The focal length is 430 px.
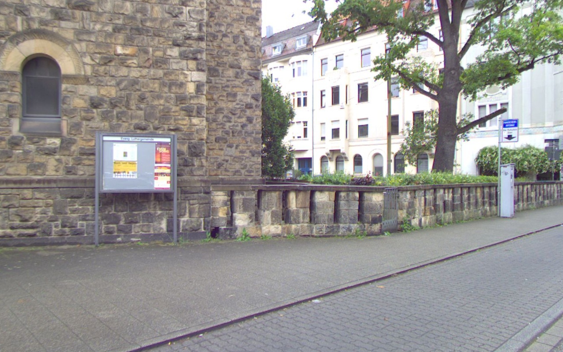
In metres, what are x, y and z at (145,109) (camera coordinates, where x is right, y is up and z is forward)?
(-2.63, 1.23, 8.11)

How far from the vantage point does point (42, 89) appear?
29.2 feet

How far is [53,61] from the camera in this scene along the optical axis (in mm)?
7726

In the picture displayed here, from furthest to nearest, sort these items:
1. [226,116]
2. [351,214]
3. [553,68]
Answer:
[553,68] > [226,116] > [351,214]

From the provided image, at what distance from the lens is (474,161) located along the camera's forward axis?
39.3 meters

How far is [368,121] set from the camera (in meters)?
46.3

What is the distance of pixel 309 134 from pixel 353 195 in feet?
138

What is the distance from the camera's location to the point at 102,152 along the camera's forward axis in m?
7.45

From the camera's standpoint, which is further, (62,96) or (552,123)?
(552,123)

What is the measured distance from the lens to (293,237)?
29.7 feet

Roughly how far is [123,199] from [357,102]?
136ft

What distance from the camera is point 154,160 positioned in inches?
310

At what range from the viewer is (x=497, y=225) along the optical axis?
12.5 m

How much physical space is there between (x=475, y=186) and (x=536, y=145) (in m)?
25.9

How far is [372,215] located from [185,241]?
13.9 feet

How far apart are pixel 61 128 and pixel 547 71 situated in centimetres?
3782

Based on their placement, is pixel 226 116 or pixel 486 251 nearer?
pixel 486 251

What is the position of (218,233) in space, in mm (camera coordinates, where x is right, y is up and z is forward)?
(-1306, -1125, 8769)

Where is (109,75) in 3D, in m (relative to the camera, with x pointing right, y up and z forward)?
(-3.23, 1.82, 7.84)

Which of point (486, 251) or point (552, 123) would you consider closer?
point (486, 251)

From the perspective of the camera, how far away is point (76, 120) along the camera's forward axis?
7630 millimetres

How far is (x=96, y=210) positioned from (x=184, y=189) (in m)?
1.69

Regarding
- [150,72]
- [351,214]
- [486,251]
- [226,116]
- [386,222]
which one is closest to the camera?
[150,72]
